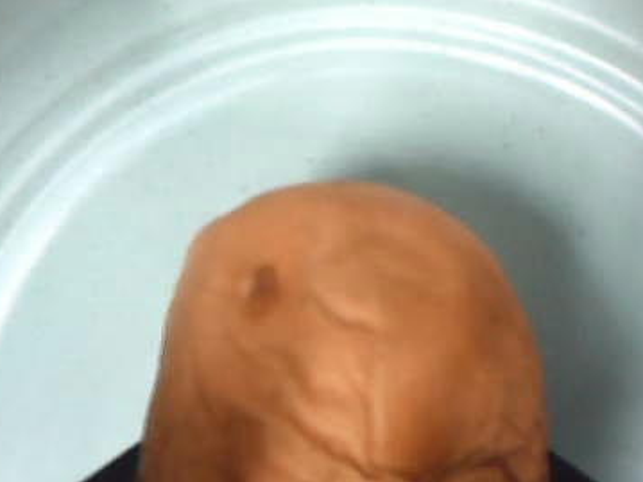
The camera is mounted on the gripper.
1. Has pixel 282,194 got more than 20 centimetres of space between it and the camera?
No.
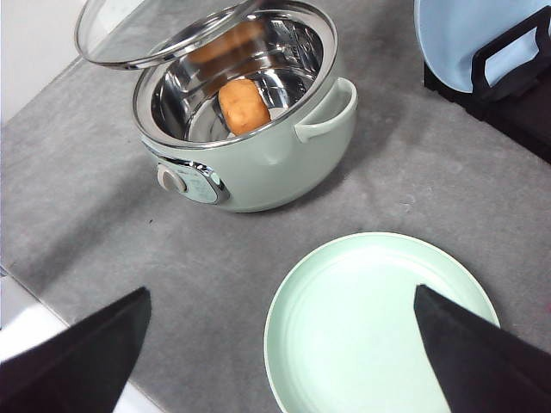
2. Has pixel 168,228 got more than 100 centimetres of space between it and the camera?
No.
